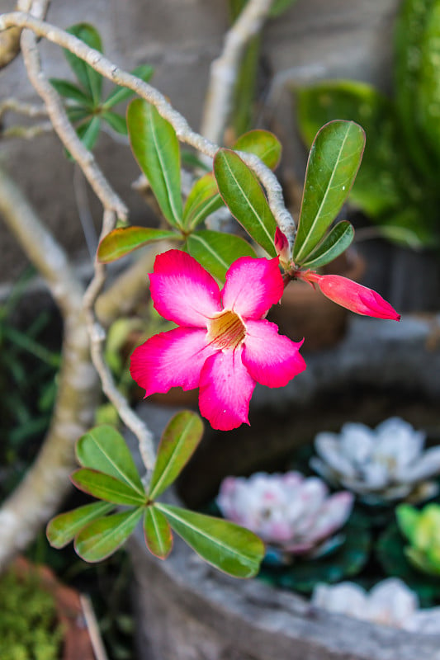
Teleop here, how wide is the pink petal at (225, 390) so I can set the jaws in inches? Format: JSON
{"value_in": 0.7}

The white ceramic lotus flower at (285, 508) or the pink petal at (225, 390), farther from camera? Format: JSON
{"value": "white ceramic lotus flower"}

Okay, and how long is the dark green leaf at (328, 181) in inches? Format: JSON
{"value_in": 2.2}

